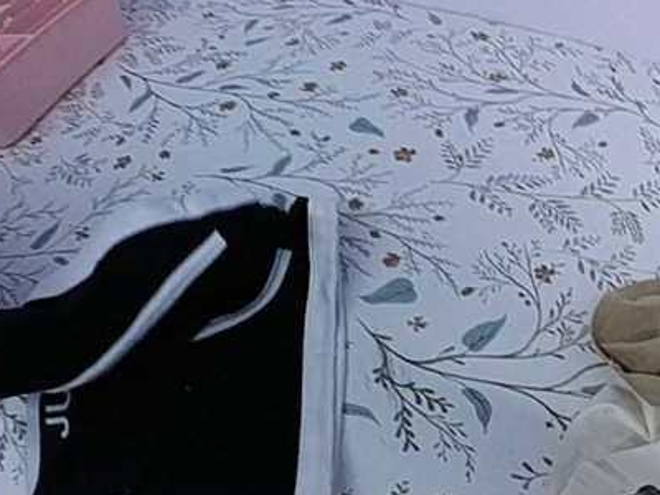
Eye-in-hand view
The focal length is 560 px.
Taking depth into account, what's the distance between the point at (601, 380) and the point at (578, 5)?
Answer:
around 0.375 meters
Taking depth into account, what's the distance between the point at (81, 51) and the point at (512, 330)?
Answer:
around 0.511 meters
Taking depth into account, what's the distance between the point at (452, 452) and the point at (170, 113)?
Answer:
around 0.379 meters
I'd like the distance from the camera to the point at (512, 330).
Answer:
around 0.309 meters
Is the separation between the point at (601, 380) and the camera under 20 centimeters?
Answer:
no
